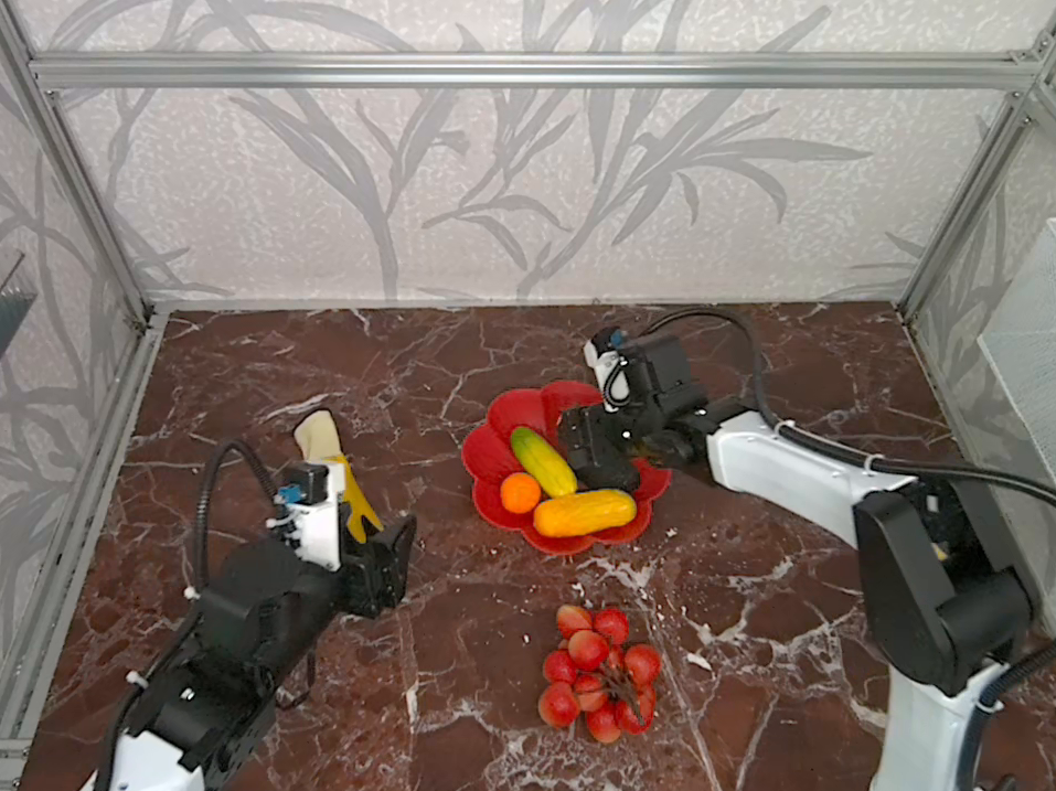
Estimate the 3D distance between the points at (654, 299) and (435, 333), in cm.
34.6
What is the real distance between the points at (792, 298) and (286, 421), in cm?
78.2
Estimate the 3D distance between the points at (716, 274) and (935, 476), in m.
0.738
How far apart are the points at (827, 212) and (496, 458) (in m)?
0.599
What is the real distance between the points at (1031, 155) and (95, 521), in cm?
126.4
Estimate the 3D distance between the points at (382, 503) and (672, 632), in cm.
37.9
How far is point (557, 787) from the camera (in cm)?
81.5
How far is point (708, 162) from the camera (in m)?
1.095
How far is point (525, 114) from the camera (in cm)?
103.8
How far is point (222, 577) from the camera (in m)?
0.589
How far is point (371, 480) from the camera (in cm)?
104.5
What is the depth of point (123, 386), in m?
1.190
